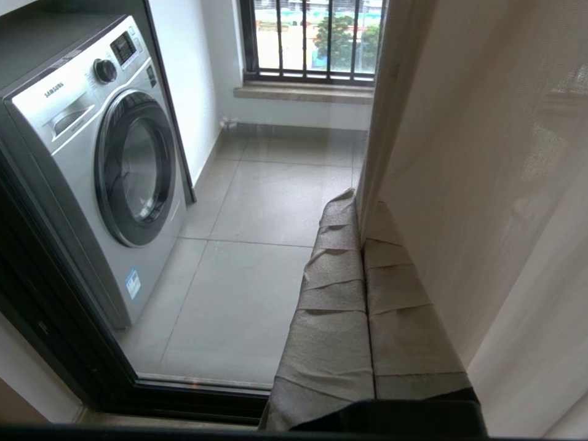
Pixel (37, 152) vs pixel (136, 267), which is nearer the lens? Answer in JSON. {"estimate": "pixel (37, 152)"}
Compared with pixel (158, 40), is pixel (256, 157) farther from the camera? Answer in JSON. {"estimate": true}
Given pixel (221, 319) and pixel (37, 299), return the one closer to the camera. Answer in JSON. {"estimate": "pixel (37, 299)"}
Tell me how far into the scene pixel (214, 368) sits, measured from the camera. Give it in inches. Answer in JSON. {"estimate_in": 44.3}
